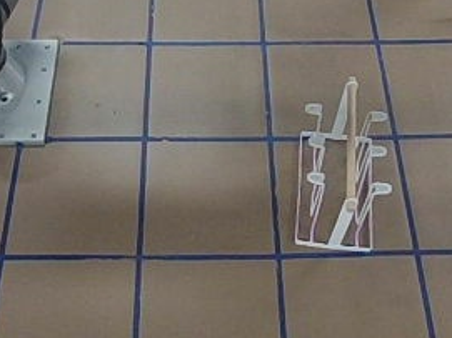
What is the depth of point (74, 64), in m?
1.271
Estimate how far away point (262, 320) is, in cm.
100.5
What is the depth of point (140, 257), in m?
1.058
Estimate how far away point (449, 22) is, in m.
1.316
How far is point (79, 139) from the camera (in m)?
1.181
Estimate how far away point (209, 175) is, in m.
1.141
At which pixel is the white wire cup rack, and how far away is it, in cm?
(332, 165), 114.5 cm
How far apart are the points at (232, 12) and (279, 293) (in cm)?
63.9
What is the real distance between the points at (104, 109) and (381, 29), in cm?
60.8
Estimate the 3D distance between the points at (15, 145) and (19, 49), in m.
0.228
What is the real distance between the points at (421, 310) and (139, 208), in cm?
50.9
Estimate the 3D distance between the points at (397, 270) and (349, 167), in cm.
22.9
